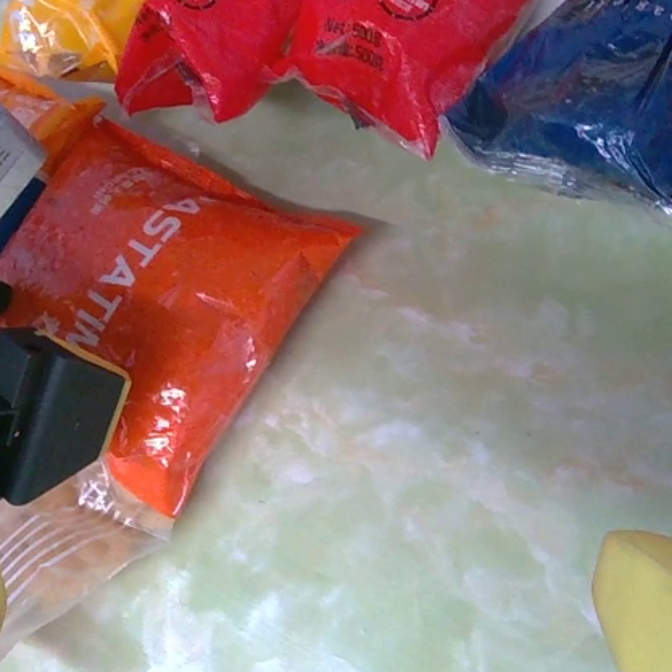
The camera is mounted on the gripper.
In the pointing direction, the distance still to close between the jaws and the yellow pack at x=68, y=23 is 24.4 cm.
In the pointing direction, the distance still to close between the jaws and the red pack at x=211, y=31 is 20.6 cm.
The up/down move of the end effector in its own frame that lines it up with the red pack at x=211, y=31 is 7.3 cm up.
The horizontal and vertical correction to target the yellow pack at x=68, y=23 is 10.1 cm left and 7.7 cm up.
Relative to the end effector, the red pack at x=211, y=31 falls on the left.
